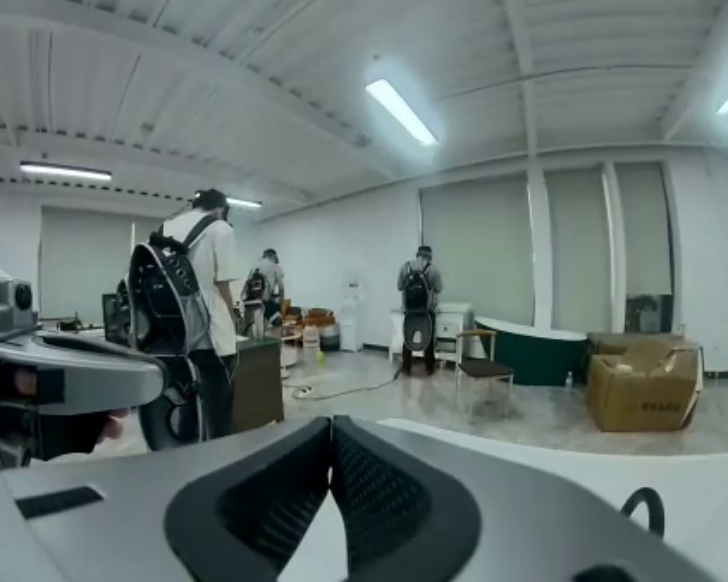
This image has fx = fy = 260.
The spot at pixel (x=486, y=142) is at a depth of two hundred ninety-seven centimetres.
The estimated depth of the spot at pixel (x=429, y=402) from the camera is two hundred thirty-two centimetres.
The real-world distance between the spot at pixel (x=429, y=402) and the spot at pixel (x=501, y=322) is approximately one hundred fifty-two centimetres.
